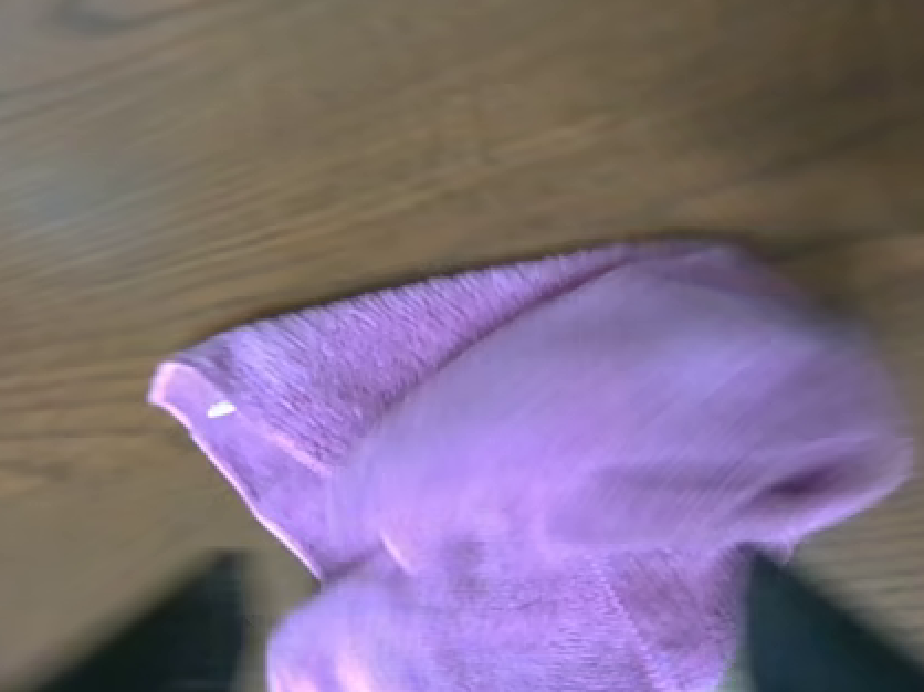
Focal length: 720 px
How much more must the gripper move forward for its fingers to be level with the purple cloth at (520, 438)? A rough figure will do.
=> 14 cm
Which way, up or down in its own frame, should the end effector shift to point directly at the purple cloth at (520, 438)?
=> down
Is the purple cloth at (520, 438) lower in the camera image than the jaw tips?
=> no
